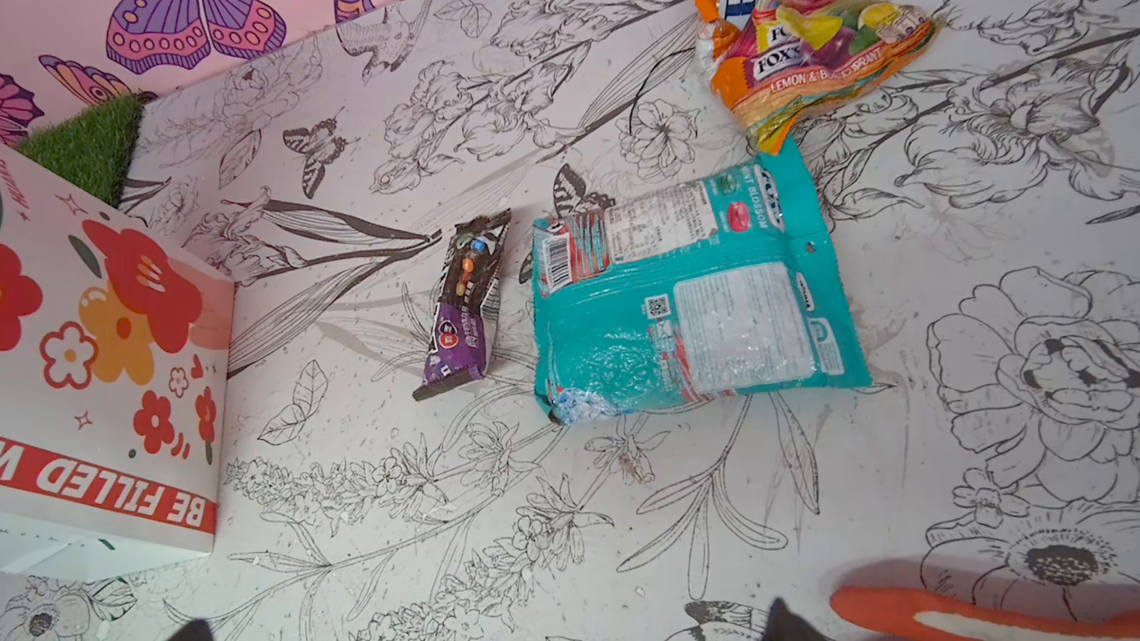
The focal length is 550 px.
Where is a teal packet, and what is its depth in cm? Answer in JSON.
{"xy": [691, 298], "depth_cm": 30.0}
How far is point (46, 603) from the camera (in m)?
0.416
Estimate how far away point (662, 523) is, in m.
0.291
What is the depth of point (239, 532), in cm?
38.0
